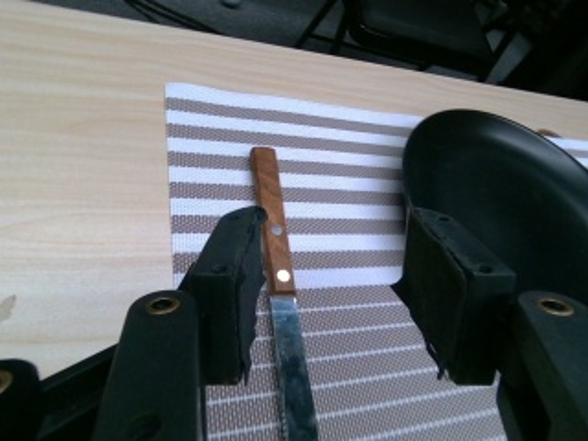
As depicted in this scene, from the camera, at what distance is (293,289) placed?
205 millimetres

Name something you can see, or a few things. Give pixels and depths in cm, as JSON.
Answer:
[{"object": "knife", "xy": [276, 276], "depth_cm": 20.5}, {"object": "black plate", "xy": [544, 210], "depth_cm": 30.5}, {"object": "coarse woven striped placemat", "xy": [215, 175], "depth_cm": 23.6}]

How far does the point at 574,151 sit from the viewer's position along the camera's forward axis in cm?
39.3

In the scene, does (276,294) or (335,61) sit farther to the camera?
(335,61)

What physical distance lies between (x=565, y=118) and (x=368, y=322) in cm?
37.6

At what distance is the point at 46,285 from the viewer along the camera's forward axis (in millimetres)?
175

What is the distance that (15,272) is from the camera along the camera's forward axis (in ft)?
0.570

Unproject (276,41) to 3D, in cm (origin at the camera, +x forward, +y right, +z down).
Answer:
(144.6, -6.3, -65.3)

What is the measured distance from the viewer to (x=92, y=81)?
0.806 feet

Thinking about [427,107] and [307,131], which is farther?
[427,107]

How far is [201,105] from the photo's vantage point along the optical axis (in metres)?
0.264

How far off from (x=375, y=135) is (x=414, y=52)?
74.3 centimetres

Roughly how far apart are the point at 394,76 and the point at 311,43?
1.134m

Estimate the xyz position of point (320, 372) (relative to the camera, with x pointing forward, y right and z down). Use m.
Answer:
(0.192, 0.013, 0.073)

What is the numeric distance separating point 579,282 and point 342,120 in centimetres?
20.5

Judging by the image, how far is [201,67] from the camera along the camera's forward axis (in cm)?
28.5

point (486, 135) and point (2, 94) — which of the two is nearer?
point (2, 94)

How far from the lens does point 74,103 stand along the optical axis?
232 mm
